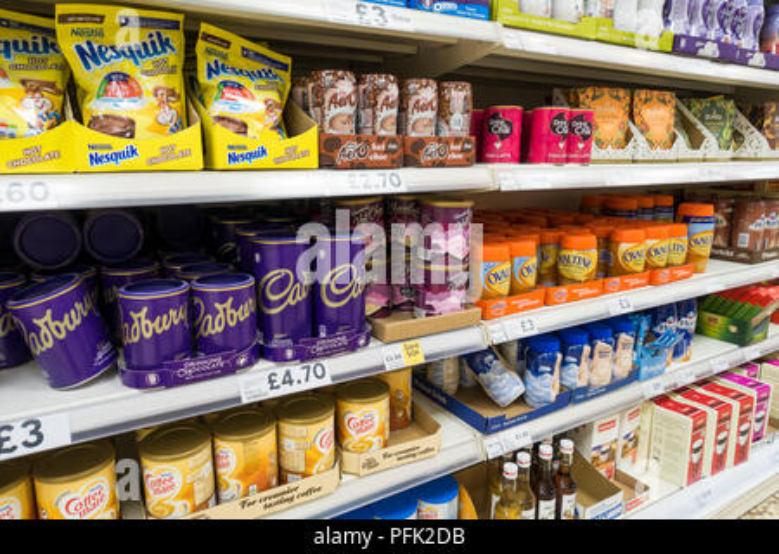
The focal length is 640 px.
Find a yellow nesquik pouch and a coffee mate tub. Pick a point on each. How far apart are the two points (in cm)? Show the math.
Yellow nesquik pouch: pixel (243, 83), depth ~ 88.1 cm
Coffee mate tub: pixel (177, 470), depth ~ 86.3 cm
Difference in the image plane ~ 53.7 cm
Depth difference = 88.1 - 86.3 = 1.8 cm
Straight-line distance = sqrt(difference in the image plane**2 + depth difference**2) = sqrt(53.7**2 + 1.8**2) = 53.7 cm
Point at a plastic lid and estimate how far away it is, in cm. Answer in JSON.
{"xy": [73, 461], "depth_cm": 84.9}
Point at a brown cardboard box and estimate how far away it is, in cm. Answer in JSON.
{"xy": [421, 326], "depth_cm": 100.3}
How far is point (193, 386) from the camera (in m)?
0.83
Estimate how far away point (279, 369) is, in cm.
88.7
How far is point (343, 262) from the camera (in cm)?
90.1
